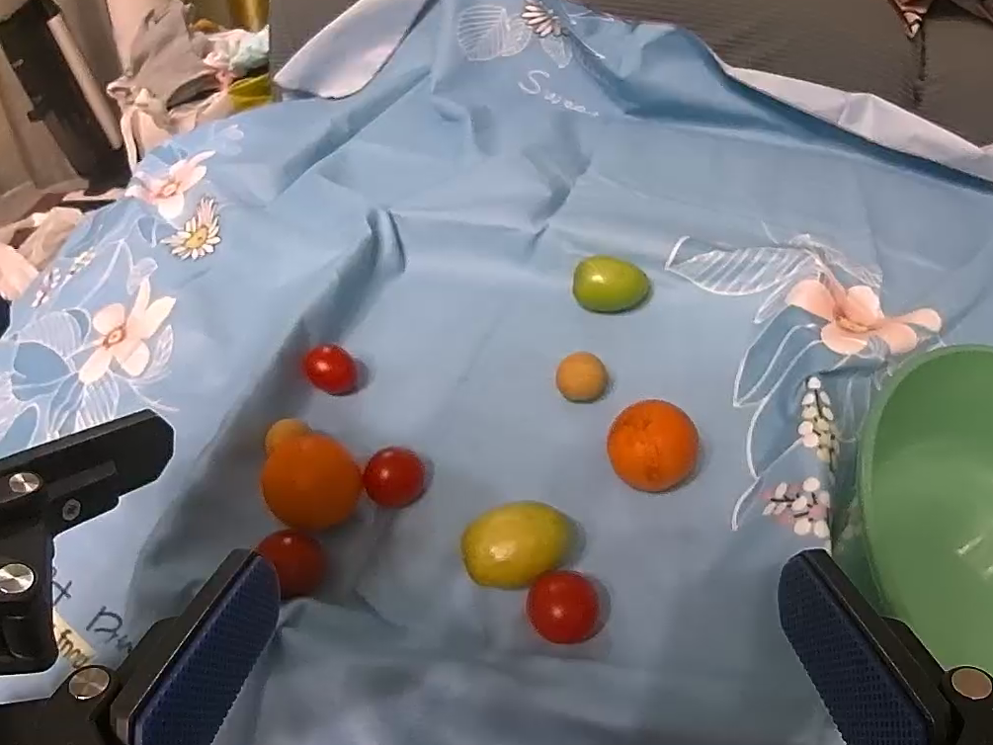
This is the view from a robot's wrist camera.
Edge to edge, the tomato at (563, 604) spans 2.8 centimeters.
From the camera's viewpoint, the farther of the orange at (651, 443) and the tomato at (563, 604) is the orange.
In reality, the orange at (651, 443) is 4.1 centimeters wide.
